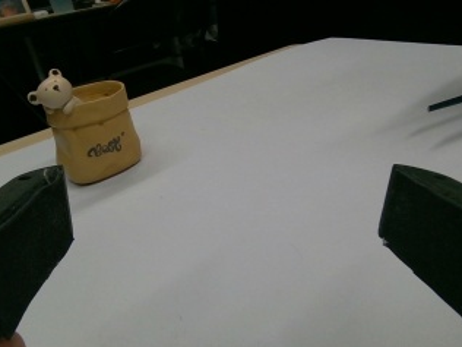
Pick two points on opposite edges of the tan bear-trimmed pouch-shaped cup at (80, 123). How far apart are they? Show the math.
Actual span ≈ 7.3 cm
Edges: (55, 136), (127, 101)
Span in pixels = √((127 − 55)² + (136 − 101)²) = 80 px
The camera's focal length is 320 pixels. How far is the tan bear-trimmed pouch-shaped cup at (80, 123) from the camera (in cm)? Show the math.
Distance = focal length × actual span ÷ span in pixels = 320 × 7.3 ÷ 80 = 29.2 cm
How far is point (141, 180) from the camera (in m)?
0.301
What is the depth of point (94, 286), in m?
0.202
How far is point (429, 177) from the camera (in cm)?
8.2
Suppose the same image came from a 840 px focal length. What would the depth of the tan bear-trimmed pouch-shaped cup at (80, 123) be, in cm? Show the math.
Distance = focal length × actual span ÷ span in pixels = 840 × 7.3 ÷ 80 = 76.7 cm
